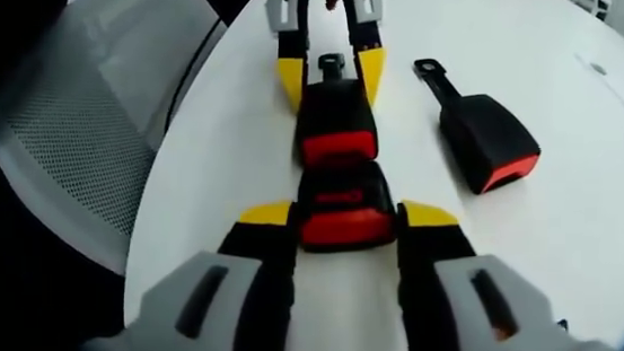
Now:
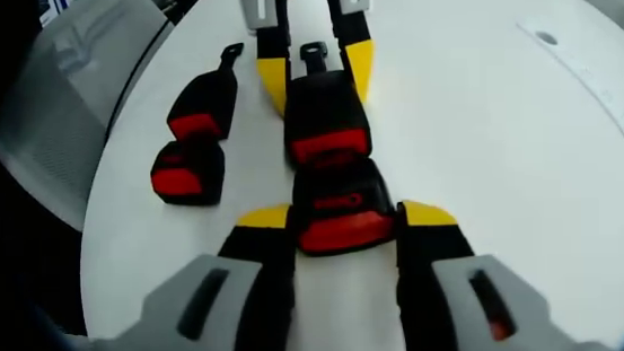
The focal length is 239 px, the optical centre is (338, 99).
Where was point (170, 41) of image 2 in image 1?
[228, 42]
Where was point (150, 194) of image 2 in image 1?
hidden
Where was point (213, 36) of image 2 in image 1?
hidden
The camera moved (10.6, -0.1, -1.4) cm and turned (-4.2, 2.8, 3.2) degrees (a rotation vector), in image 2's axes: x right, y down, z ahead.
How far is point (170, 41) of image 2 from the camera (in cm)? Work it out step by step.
In image 1: (228, 42)
Lens distortion: too large to triangulate
Depth by eye ≈ 34.7 cm
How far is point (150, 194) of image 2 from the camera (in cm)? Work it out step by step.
In image 1: hidden, so can't triangulate
Depth by eye ≈ 13.6 cm
